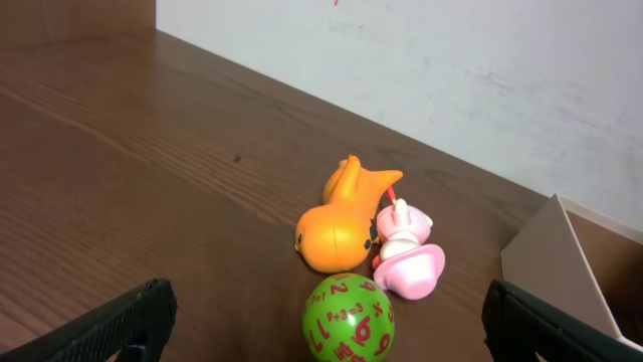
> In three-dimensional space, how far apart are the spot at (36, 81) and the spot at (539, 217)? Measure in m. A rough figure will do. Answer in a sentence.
The real-world distance between the spot at (36, 81) and the spot at (539, 217) is approximately 0.63 metres.
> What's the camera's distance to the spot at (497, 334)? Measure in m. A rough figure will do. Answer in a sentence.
The spot at (497, 334) appears at a camera distance of 0.08 metres.
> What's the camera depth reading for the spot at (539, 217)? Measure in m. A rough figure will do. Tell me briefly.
The depth of the spot at (539, 217) is 0.37 metres.
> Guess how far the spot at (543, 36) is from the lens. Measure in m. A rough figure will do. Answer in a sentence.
In this image, the depth of the spot at (543, 36) is roughly 0.47 metres.
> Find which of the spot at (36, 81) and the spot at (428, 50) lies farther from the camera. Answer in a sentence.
Of the two, the spot at (36, 81) and the spot at (428, 50), the farther is the spot at (428, 50).
